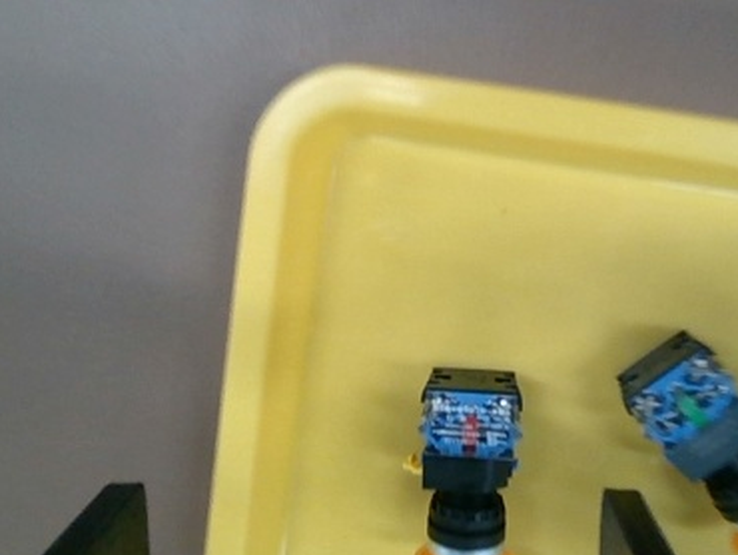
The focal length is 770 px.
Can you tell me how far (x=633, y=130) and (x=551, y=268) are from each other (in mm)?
62

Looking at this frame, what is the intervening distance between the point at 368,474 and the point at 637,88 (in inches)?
7.12

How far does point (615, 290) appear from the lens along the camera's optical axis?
284 mm

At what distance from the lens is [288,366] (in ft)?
0.984

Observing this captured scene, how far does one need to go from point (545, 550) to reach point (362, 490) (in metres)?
0.077

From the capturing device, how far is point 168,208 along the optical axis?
0.997 feet

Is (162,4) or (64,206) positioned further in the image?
(64,206)

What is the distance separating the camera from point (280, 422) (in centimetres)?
30.4

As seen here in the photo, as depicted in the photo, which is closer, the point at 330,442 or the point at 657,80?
the point at 657,80

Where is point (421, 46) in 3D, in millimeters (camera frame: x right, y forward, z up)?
(19, 276, 84)

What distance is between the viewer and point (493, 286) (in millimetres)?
290

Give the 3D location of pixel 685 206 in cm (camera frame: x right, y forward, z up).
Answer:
(11.6, 27.3, 2.6)

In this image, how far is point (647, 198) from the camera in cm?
27.5

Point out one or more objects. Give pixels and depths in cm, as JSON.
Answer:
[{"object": "yellow tray", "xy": [308, 242], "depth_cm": 28.9}]

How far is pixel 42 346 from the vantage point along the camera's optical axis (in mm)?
324

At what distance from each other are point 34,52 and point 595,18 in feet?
0.692

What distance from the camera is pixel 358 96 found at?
0.842 ft

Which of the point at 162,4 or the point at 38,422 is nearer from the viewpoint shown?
the point at 162,4
